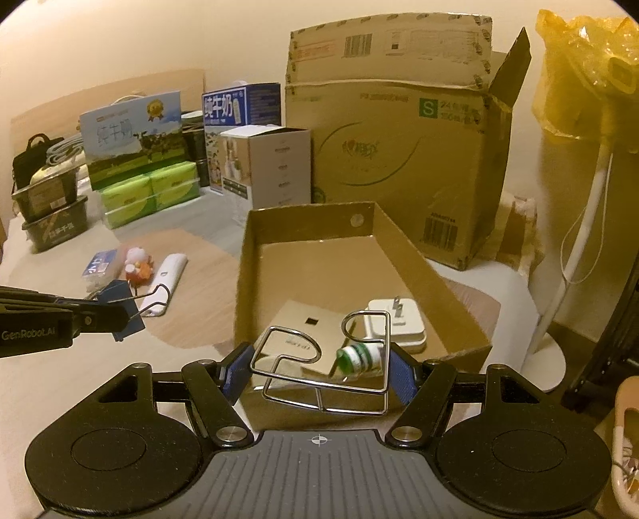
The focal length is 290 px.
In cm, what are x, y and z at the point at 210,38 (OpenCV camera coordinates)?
(-68.8, -152.5, 137.3)

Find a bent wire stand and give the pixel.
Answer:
[324, 367]

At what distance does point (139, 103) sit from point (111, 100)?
115.4cm

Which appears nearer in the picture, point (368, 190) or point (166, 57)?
point (368, 190)

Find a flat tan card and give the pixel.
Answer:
[296, 323]

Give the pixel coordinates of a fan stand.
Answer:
[575, 248]

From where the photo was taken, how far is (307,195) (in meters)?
0.570

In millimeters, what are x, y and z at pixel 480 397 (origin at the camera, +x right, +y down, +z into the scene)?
(51, 38, 79)

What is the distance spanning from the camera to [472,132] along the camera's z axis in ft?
1.064

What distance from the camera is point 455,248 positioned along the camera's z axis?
1.382ft

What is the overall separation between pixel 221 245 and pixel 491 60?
51.2 cm

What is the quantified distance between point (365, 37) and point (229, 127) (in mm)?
370

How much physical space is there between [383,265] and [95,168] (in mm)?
680

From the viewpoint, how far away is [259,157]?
18.28 inches

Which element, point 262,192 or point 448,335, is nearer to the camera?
point 448,335

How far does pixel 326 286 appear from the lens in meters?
0.399

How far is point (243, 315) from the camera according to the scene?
29.0 cm

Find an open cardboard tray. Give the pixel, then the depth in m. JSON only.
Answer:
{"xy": [403, 256], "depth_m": 0.393}

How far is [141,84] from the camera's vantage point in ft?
4.217

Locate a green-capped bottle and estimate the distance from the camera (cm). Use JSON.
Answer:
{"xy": [358, 357], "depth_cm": 26.3}

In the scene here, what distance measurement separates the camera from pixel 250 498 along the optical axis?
39mm

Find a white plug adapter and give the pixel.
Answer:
[397,323]

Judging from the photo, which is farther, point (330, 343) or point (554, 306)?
point (554, 306)
